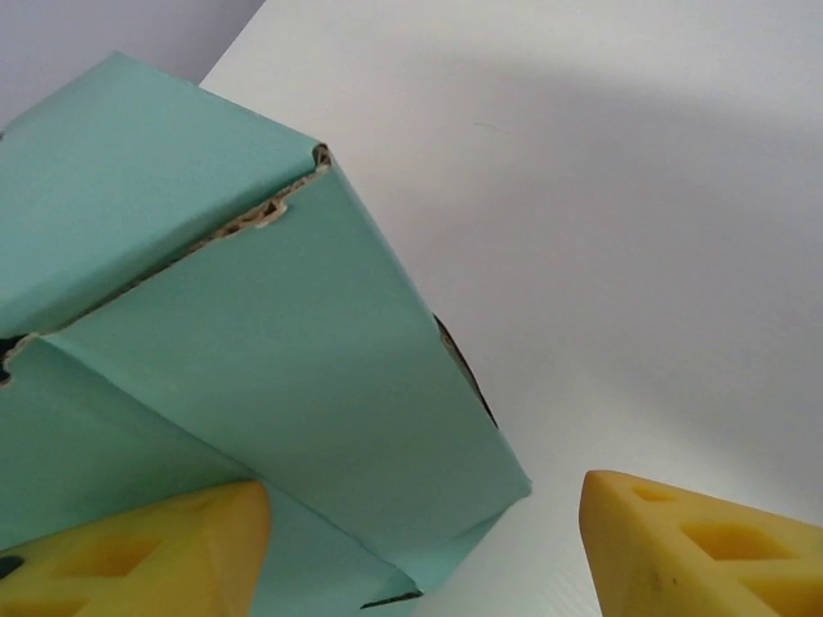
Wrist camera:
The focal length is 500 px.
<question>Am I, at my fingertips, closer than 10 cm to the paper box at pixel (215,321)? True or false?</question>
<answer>True</answer>
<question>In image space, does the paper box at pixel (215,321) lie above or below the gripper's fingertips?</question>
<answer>Above</answer>
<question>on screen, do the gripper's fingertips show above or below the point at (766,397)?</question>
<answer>Below</answer>
